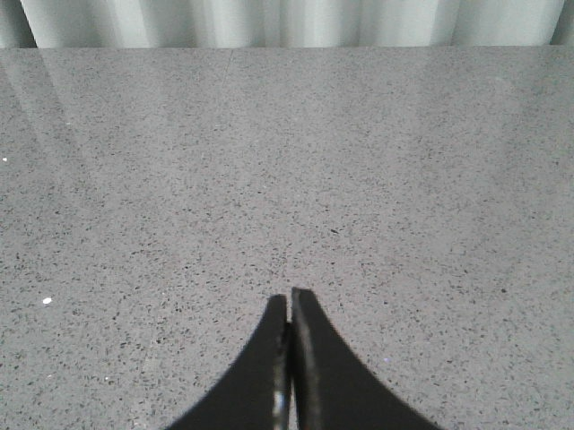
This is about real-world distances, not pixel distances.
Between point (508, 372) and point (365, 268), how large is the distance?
0.356 ft

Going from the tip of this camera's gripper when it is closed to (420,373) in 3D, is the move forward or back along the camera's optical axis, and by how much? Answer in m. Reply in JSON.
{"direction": "forward", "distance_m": 0.149}

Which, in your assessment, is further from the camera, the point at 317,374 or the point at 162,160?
the point at 162,160

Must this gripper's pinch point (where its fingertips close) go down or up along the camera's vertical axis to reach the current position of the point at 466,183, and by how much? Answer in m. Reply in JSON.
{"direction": "up", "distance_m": 0.051}

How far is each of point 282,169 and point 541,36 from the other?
45.7 centimetres

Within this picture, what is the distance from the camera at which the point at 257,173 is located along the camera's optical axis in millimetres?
410

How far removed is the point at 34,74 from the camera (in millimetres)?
565

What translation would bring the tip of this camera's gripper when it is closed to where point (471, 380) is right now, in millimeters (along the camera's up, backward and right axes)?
(-71, -145, 107)

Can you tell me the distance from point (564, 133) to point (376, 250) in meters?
0.267

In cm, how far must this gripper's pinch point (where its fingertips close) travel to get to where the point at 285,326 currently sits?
2.3

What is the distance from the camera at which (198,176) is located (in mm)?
408

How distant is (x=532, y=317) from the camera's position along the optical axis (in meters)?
0.293

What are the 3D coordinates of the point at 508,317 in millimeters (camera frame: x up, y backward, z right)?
(-74, -293, 147)

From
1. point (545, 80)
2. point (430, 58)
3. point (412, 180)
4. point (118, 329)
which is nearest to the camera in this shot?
point (118, 329)

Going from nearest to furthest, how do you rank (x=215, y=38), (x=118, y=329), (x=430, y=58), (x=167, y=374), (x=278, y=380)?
(x=278, y=380)
(x=167, y=374)
(x=118, y=329)
(x=430, y=58)
(x=215, y=38)

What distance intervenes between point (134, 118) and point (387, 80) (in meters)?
0.304

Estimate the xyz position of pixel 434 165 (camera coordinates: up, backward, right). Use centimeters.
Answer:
(3.7, -41.7, 14.1)

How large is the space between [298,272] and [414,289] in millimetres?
83

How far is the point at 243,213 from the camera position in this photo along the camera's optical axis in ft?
1.214

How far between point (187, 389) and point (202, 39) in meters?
0.523

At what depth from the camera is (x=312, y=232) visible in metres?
0.352

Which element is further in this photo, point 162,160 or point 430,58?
point 430,58

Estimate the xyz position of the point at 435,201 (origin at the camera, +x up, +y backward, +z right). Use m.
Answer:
(0.003, -0.379, 0.129)

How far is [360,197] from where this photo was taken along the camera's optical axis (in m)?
0.383

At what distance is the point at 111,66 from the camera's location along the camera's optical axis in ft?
1.904

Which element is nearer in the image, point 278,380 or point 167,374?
point 278,380

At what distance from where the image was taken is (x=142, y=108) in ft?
1.643
